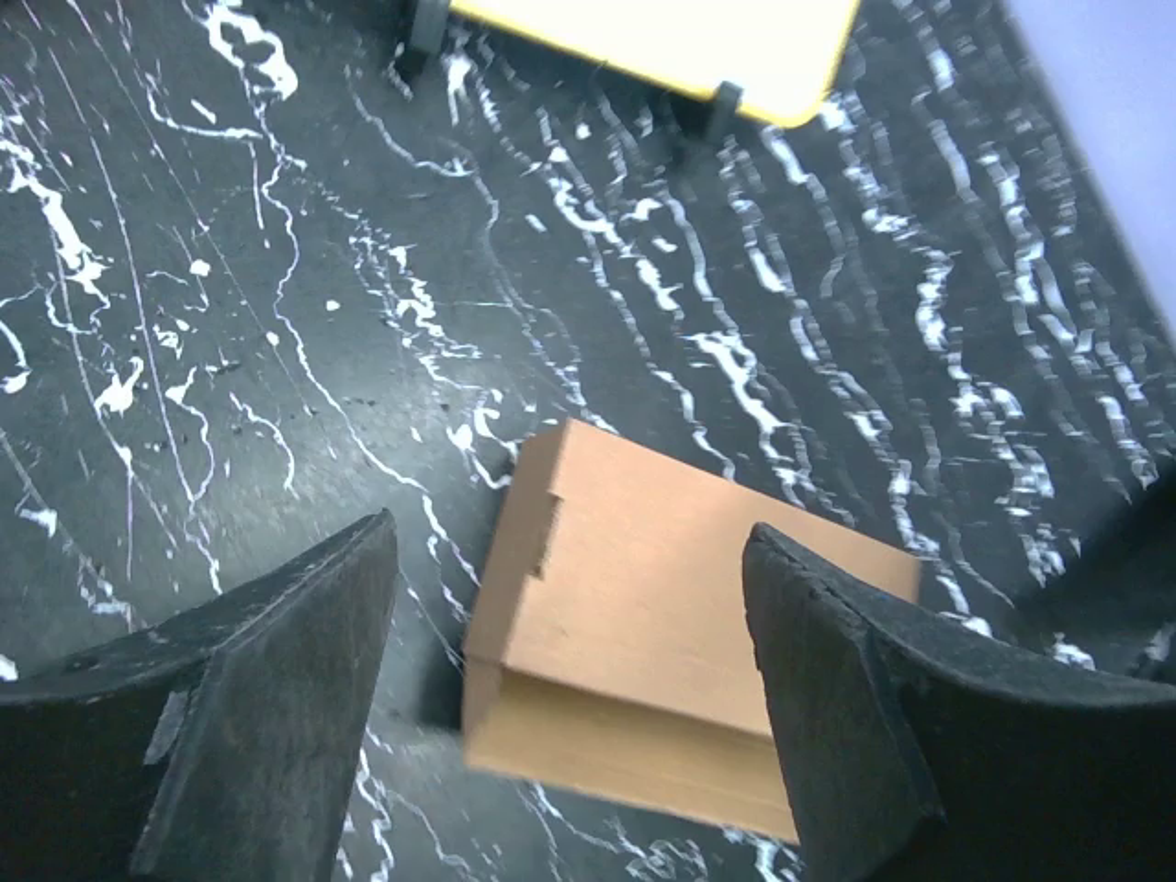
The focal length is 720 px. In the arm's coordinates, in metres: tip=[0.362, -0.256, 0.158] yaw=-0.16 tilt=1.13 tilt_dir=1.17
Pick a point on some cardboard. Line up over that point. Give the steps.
Cardboard: pixel (614, 684)
Where the gripper would land: (401, 560)
Offset right in the picture ~ 0.066 m
Offset up in the picture ~ -0.043 m
Picture right, in the arm's axes = (cos(yaw), sin(yaw)) = (cos(-0.16), sin(-0.16)) = (0.987, -0.159)
Picture up, in the arm's axes = (-sin(yaw), cos(yaw)) = (0.159, 0.987)
Move = offset right * picture right + offset up * picture up = 0.066 * (0.987, -0.159) + (-0.043) * (0.159, 0.987) = (0.058, -0.053) m
Goal = tip + move = (0.362, -0.256) + (0.058, -0.053) = (0.420, -0.309) m
Length of the move = sqrt(0.058**2 + (-0.053)**2) = 0.079 m
Lined up already (within 0.02 m)? 0.079 >= 0.02, so no
